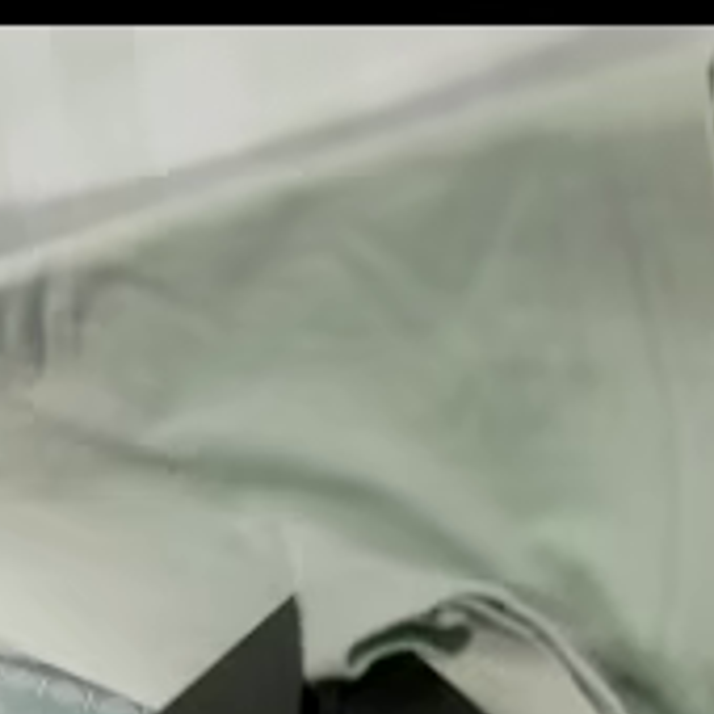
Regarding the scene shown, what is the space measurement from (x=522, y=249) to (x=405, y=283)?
3.5 centimetres

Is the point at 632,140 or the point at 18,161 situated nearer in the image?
the point at 632,140

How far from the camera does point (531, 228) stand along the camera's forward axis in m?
0.23

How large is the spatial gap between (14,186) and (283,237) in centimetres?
13.1

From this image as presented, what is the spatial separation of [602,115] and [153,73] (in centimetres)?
13.9

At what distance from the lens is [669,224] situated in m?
0.22

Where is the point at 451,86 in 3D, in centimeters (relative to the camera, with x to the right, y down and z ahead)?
(2.2, -6.4, 23.4)

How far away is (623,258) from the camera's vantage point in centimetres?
22.4

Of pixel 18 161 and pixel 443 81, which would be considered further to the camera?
pixel 18 161

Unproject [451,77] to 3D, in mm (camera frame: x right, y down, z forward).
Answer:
(22, -65, 233)

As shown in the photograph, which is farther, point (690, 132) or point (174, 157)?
point (174, 157)

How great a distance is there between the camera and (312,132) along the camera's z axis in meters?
0.26

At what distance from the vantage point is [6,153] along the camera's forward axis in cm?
34.8

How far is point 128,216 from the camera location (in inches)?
12.35

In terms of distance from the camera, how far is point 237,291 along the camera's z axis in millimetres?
288

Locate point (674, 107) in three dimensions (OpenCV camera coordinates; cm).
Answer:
(6.6, -5.2, 21.0)

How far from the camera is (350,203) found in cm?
25.9

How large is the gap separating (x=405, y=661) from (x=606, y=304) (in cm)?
10.9

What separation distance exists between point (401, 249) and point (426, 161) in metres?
0.02

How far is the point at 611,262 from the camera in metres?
0.23

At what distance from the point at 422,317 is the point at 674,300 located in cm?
6.6
